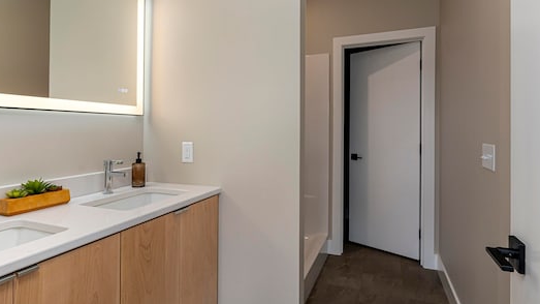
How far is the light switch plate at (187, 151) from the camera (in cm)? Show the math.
Endpoints: (187, 141), (187, 163)
Real size: about 13.1 cm
Apparent size = 163 - 141 = 22 px
Focal length: about 300 px
Distance from the camera = focal length * real size / apparent size = 300 * 13.1 / 22 = 178.6 cm
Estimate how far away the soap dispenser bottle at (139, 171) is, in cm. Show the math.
Endpoints: (138, 151), (138, 187)
Real size: about 21.6 cm
Apparent size = 187 - 151 = 36 px
Distance from the camera = focal length * real size / apparent size = 300 * 21.6 / 36 = 180.0 cm
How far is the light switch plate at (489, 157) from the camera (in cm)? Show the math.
Endpoints: (488, 143), (487, 169)
Real size: about 12.5 cm
Apparent size = sqrt((488 - 487)^2 + (169 - 143)^2) = 26 px
Distance from the camera = focal length * real size / apparent size = 300 * 12.5 / 26 = 144.2 cm
